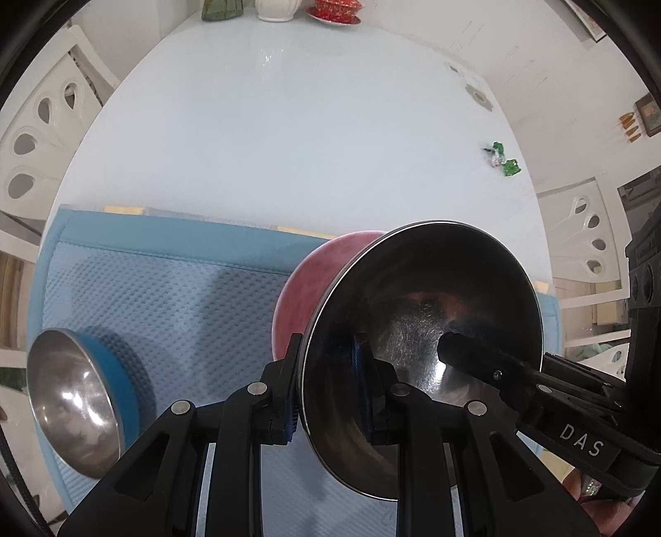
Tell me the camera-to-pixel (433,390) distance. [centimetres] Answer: 13.4
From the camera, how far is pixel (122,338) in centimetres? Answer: 15.2
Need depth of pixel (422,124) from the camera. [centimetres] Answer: 28.0
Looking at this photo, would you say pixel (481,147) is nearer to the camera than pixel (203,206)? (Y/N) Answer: N.
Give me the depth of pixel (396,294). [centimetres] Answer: 13.1
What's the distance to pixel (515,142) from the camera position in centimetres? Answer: 35.4
